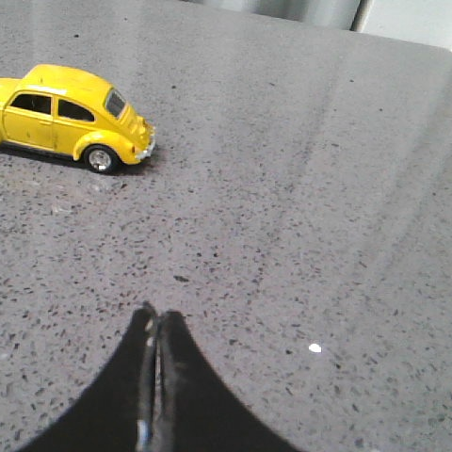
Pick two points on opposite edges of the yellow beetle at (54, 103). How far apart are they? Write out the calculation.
Actual span ≈ 4.6 cm
Opposite edges: (45, 152), (62, 67)
Apparent span = √((62 − 45)² + (152 − 67)²) = 87 px
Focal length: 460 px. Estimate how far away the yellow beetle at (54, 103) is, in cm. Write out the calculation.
Depth = focal length × actual span / apparent span = 460 × 4.6 / 87 = 24.3 cm
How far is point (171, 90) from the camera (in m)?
0.350
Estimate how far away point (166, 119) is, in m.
0.310
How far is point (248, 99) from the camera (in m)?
0.357
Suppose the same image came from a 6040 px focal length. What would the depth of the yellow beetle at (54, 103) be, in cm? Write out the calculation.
Depth = focal length × actual span / apparent span = 6040 × 4.6 / 87 = 319.4 cm
